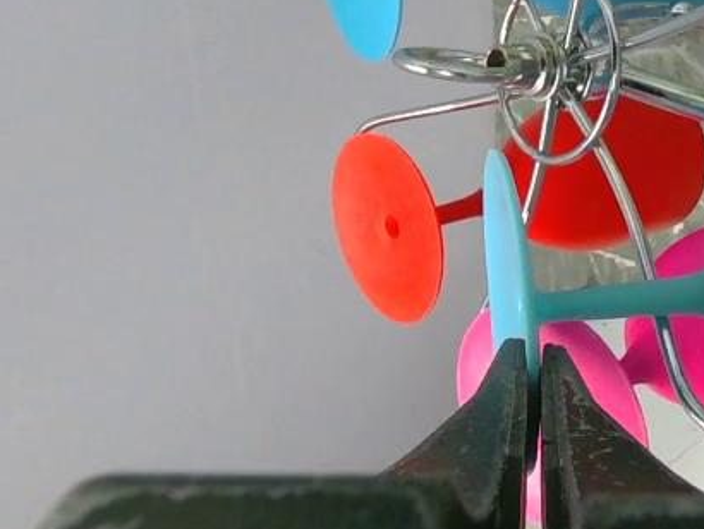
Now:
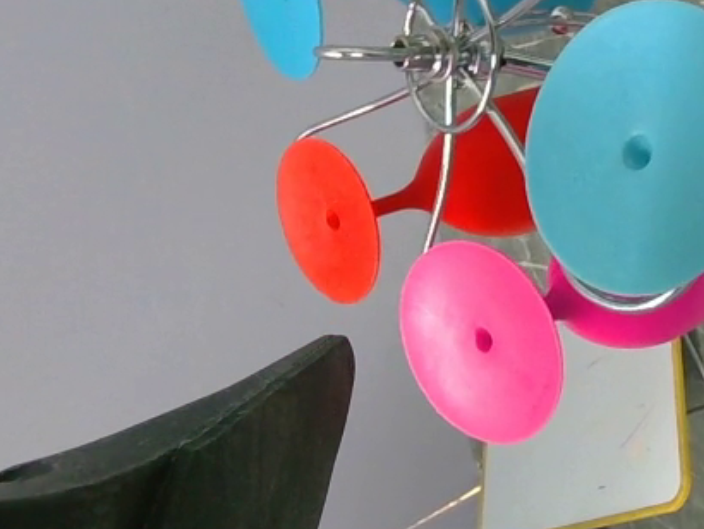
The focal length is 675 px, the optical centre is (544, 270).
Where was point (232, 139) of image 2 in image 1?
[294, 81]
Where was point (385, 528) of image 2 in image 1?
hidden
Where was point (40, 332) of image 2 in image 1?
[84, 264]
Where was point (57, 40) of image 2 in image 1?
out of view
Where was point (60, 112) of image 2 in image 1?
[120, 37]
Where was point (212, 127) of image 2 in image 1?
[274, 66]
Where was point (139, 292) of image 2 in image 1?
[186, 232]
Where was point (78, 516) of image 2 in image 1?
on the gripper
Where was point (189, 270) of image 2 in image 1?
[238, 214]
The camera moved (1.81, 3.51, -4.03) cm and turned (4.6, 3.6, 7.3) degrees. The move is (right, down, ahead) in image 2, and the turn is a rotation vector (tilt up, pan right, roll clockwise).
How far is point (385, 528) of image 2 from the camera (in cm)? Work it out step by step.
Match in image 1: hidden, so can't triangulate
Depth ≈ 80.8 cm
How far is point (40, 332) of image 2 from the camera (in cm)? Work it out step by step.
Match in image 1: (84, 264)
Lens distortion: too large to triangulate
Depth ≈ 55.6 cm
